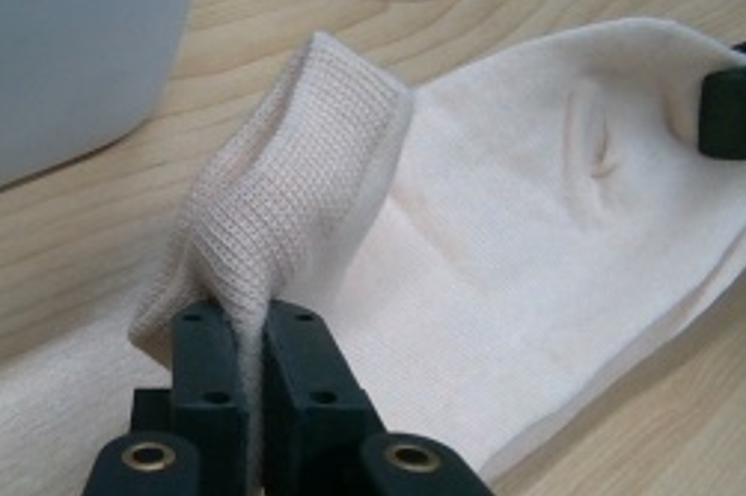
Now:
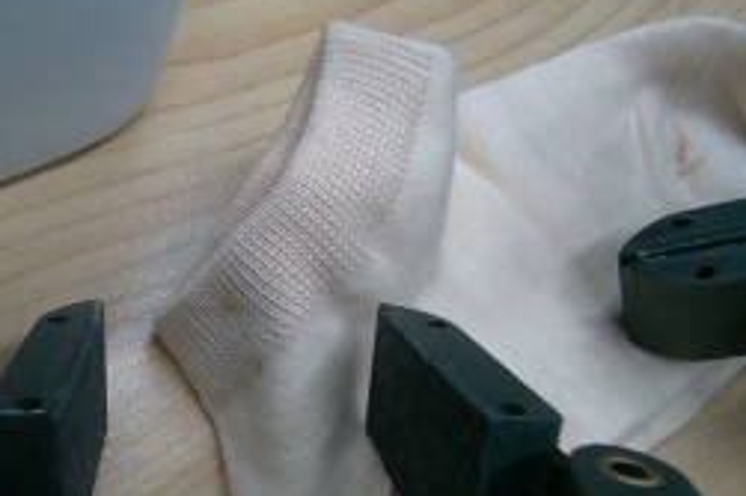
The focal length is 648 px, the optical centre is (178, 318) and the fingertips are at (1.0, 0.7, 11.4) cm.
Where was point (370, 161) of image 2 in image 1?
[323, 164]
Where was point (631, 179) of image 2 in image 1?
[541, 189]
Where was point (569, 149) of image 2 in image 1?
[475, 166]
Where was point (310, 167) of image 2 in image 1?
[278, 163]
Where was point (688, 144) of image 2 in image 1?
[610, 144]
